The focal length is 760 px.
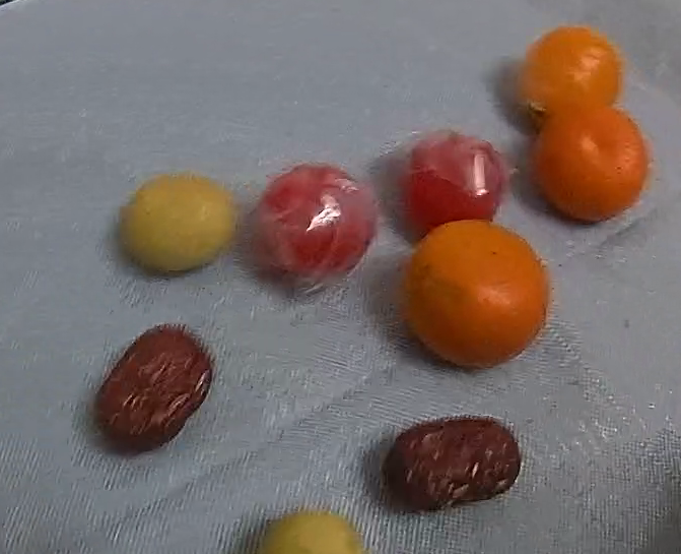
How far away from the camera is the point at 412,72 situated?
251 millimetres

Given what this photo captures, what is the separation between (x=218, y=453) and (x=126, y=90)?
0.413 ft

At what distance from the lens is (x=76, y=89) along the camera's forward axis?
23.1 cm

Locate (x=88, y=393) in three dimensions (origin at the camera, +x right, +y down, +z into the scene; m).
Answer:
(-0.060, 0.027, 0.172)

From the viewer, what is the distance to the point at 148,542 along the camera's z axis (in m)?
0.154

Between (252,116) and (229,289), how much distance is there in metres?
0.064

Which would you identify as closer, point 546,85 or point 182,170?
point 182,170

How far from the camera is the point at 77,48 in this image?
243mm

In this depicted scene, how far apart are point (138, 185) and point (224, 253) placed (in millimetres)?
35

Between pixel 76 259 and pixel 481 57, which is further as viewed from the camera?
pixel 481 57

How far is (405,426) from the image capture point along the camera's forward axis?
179mm

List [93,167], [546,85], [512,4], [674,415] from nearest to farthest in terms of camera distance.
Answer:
[674,415]
[93,167]
[546,85]
[512,4]

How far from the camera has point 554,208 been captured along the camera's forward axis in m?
0.225

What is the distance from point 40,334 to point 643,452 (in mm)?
158

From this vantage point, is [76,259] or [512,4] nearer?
[76,259]

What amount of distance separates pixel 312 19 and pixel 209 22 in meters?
0.036

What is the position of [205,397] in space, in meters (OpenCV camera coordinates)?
(-0.031, 0.028, 0.172)

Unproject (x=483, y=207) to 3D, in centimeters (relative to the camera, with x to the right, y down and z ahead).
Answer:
(4.0, -2.0, 20.7)

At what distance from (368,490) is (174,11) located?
0.599 ft

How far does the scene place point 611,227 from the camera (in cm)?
22.4

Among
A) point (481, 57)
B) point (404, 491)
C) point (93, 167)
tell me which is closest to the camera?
point (404, 491)

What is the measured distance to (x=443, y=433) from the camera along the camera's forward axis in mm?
167

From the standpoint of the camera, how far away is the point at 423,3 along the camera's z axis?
0.901 feet
